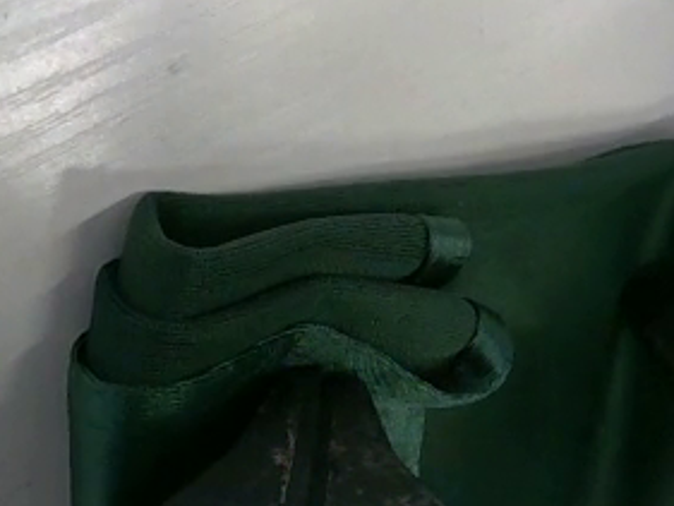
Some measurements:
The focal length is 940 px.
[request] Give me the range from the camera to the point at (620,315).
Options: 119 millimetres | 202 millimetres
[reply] 202 millimetres
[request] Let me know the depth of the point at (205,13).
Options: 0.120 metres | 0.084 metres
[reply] 0.120 metres
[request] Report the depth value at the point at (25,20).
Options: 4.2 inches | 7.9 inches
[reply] 4.2 inches
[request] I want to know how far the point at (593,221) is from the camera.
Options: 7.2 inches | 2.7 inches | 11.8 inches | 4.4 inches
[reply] 7.2 inches
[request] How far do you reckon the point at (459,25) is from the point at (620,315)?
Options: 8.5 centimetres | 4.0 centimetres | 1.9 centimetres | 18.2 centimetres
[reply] 8.5 centimetres
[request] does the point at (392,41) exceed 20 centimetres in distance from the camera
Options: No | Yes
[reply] No
